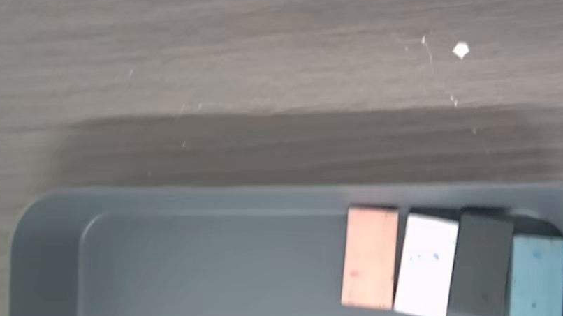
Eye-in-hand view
Input: Give me the width of the dark grey eraser near (482, 261), please.
Output: about 0.026 m
Input: How far into the scene is the blue eraser near (538, 253), counting from the camera?
Output: about 0.222 m
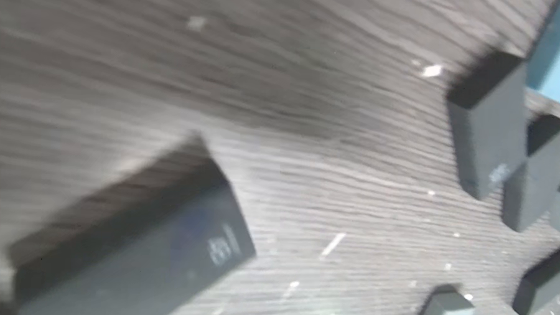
Input: How far into the scene is the dark grey eraser near (486, 101), counting from the camera?
Output: about 0.121 m
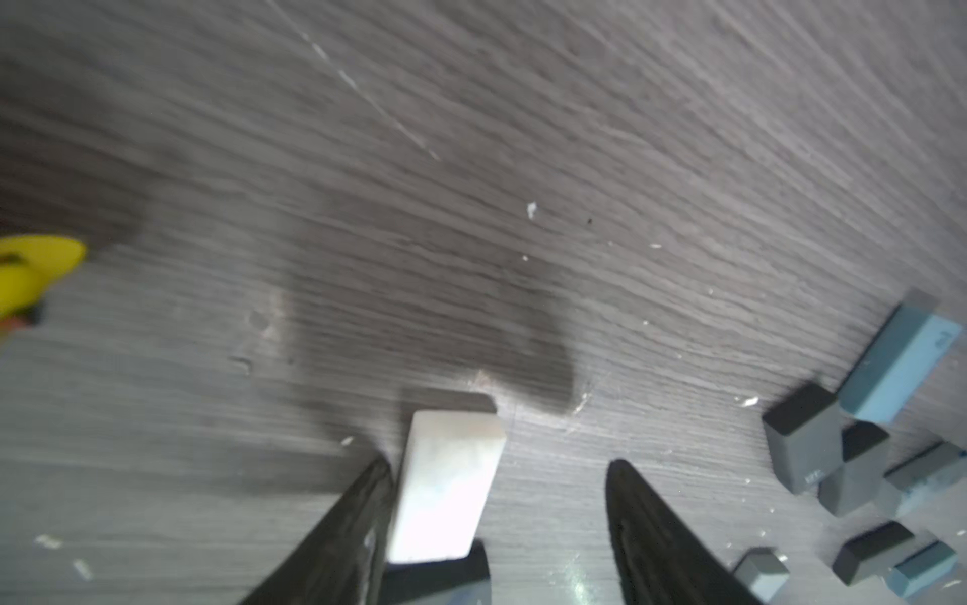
Input: How far into the scene is the white eraser near (455, 446), counting from the camera?
Output: about 0.087 m
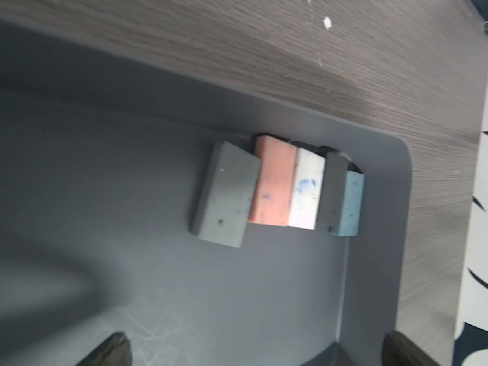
Input: How far into the scene is the grey eraser near (219, 224), counting from the camera?
Output: about 0.125 m
